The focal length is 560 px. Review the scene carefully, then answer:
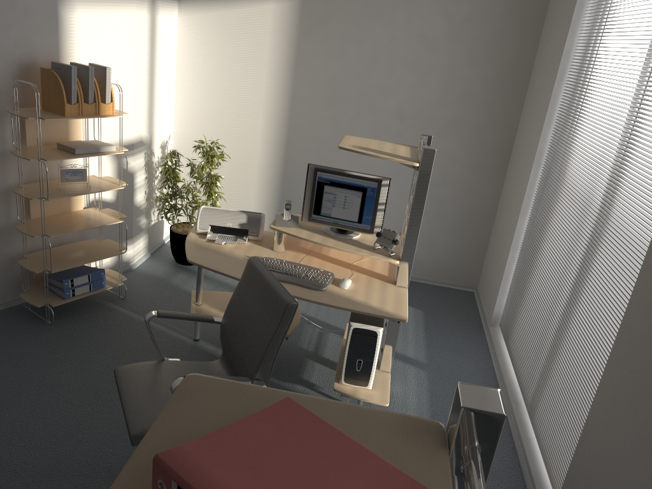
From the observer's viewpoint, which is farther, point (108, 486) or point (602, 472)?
point (108, 486)

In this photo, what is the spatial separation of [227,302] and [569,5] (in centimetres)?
307

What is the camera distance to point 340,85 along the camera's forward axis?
190 inches

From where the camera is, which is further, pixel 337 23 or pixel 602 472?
pixel 337 23

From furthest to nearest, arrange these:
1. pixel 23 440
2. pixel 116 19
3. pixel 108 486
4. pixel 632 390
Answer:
pixel 116 19
pixel 23 440
pixel 108 486
pixel 632 390

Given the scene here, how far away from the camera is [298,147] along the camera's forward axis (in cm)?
506

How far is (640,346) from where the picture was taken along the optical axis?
6.85 ft

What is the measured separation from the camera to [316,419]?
0.89 metres

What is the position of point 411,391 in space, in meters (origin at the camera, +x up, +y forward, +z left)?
(-0.95, 3.64, -0.55)

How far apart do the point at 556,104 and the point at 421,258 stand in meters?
1.88

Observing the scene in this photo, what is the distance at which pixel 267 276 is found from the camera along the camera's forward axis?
2.49 meters

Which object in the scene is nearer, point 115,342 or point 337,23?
point 115,342

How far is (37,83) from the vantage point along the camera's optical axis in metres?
3.65

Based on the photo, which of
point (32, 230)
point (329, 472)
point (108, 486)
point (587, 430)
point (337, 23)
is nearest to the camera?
point (329, 472)

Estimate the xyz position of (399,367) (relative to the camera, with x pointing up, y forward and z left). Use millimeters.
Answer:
(-847, 3881, -505)

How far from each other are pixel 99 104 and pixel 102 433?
2044mm

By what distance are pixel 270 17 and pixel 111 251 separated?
7.61 ft

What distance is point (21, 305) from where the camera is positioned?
3976 mm

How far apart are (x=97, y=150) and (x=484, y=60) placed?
3.07 m

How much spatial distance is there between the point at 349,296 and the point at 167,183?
2255 mm

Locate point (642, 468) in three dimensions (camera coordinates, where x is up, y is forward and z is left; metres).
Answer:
(-0.77, 1.94, -1.08)

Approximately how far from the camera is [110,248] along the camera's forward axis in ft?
13.7

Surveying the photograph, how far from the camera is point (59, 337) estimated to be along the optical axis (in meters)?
3.68
